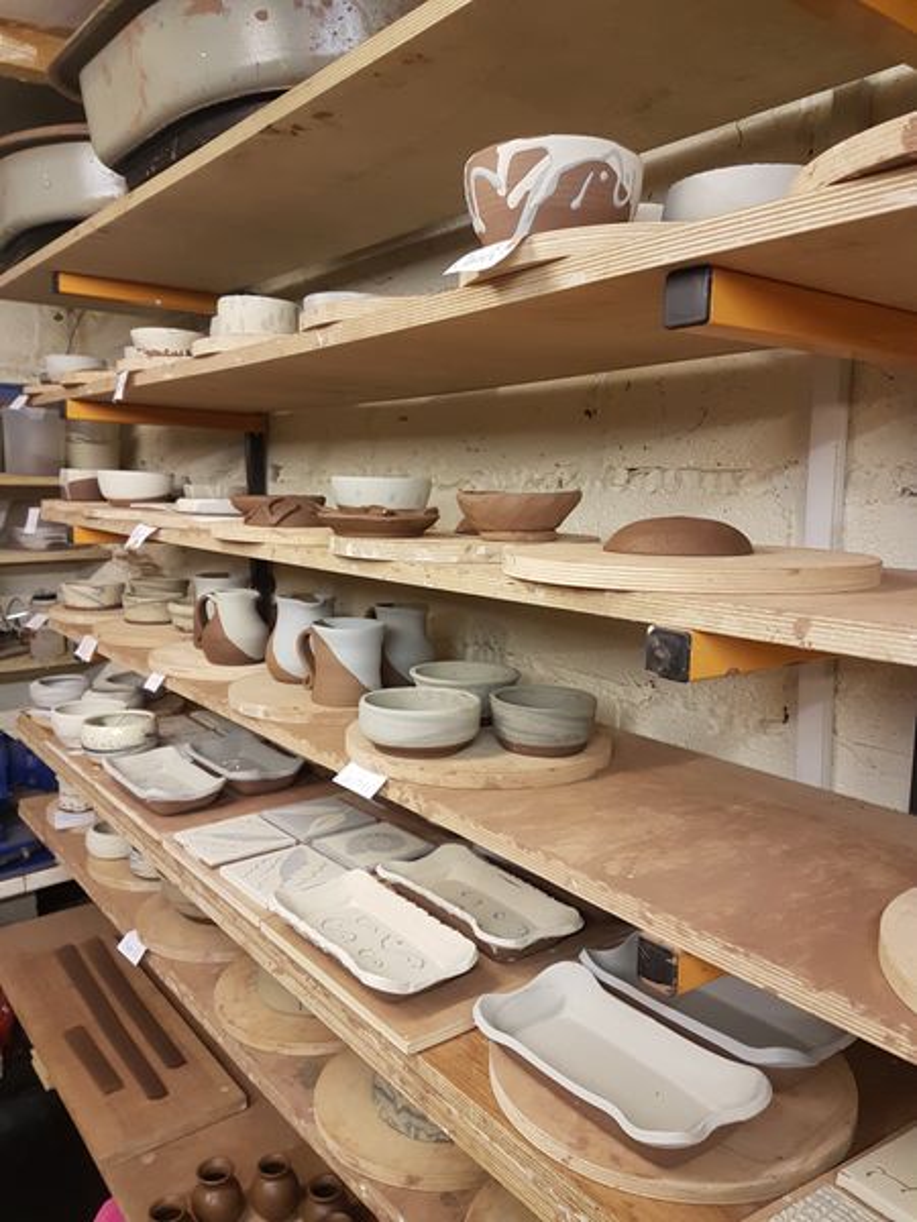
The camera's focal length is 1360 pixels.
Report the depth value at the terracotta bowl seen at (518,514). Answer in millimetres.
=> Close to 1480 millimetres.
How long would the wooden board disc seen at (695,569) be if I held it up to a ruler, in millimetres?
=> close to 322 millimetres
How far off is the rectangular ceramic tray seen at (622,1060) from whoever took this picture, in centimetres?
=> Somewhere near 134.4 centimetres.
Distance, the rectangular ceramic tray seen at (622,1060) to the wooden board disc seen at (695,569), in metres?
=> About 0.519 metres.
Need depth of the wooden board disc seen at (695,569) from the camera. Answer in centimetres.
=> 115.4 centimetres.
